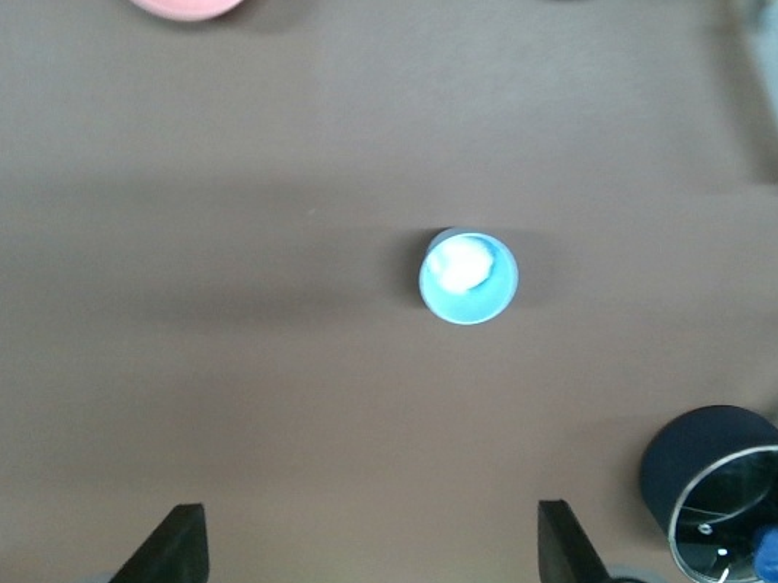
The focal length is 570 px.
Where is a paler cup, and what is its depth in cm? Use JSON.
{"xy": [468, 277], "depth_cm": 52.2}
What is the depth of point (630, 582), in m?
0.108
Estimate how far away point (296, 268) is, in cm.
53.4
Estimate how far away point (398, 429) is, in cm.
59.3
